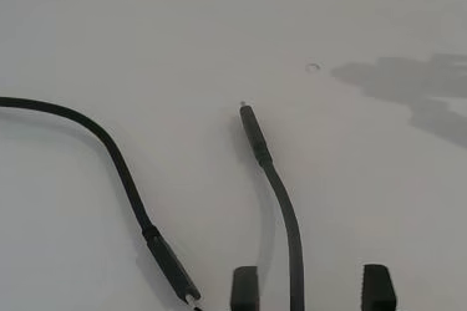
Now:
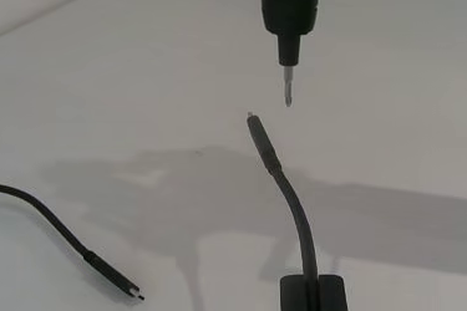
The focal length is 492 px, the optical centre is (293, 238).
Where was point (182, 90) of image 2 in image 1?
out of view
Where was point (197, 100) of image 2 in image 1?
[311, 4]
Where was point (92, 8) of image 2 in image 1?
out of view
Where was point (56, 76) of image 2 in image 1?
out of view
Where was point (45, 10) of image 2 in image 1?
out of view
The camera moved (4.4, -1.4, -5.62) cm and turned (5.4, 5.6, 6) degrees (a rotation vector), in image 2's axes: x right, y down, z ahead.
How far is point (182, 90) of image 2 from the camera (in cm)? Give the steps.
Same point in image 1: out of view, so can't triangulate
Estimated depth ≈ 42.6 cm
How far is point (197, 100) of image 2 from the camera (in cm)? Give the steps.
Same point in image 1: (311, 4)
Lens distortion: small
With the camera's turn undone = (311, 4) rotated by (-5.4, -5.6, -6) degrees = (242, 60)
Shift in x = 242 - 197 = 45 px
Pixels from centre = 242 - 293 = -51 px
Depth = (focal length · move right - pixels from centre · move ahead) / shift = (492 · 4.4 - (-51) · (-5.62)) / 45 = (2164.8 - 286.62) / 45 = 1878.18 / 45 = 41.7 cm
